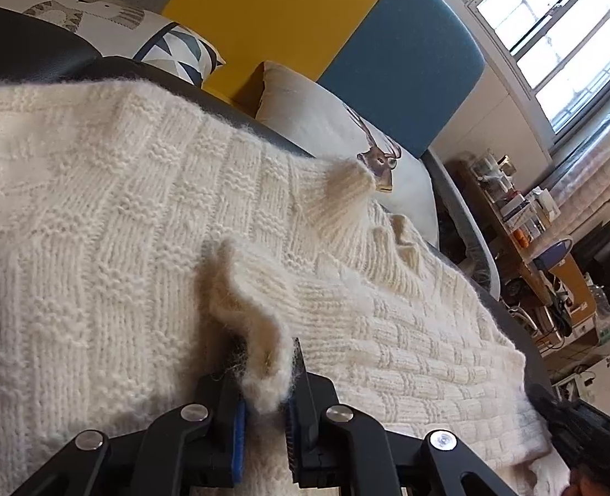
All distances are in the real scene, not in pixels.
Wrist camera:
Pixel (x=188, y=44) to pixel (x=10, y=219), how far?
54.6cm
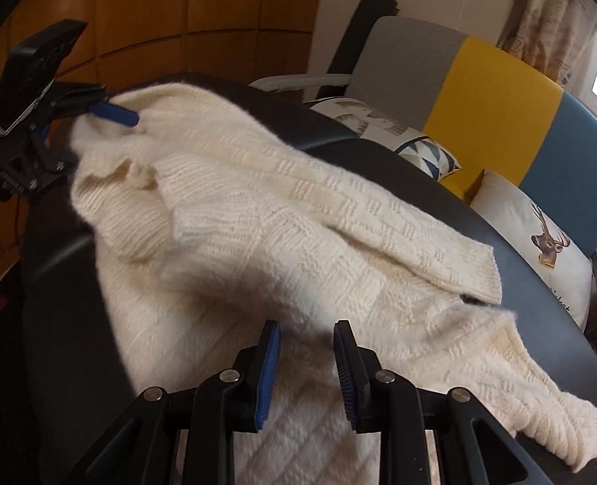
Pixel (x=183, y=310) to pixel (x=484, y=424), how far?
14.4cm
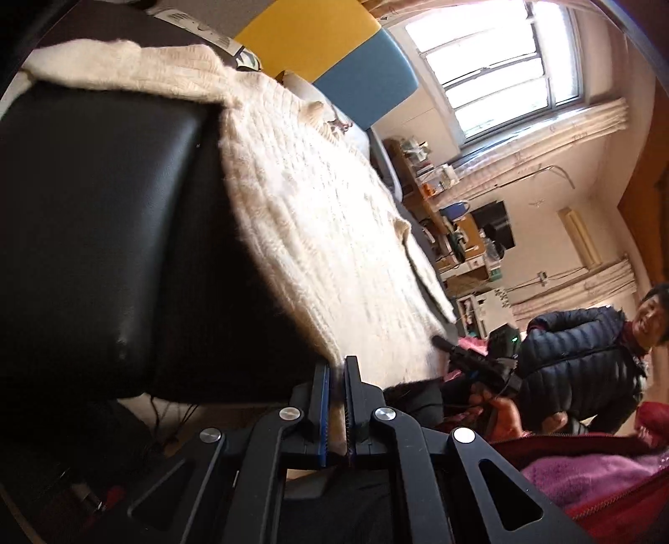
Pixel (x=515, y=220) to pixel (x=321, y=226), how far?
310.1cm
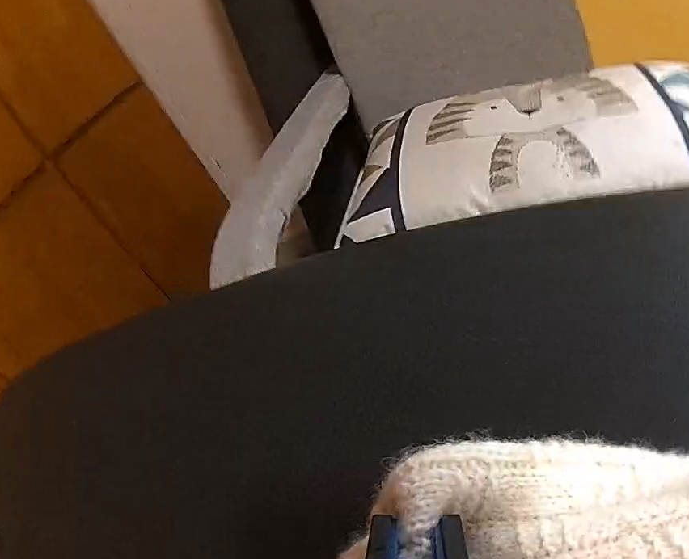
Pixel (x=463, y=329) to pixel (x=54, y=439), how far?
34.4cm
